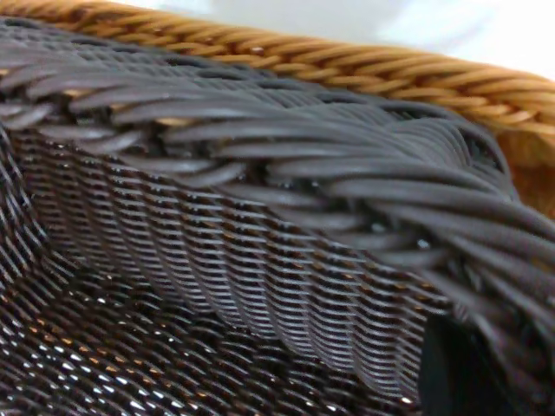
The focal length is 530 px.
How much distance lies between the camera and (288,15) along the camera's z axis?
29.2 centimetres

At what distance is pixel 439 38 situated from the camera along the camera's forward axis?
10.21 inches

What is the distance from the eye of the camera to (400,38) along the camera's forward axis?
0.267 metres

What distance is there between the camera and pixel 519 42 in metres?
0.244

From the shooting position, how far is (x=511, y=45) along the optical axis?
24.6 centimetres

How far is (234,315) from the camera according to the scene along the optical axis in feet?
0.872
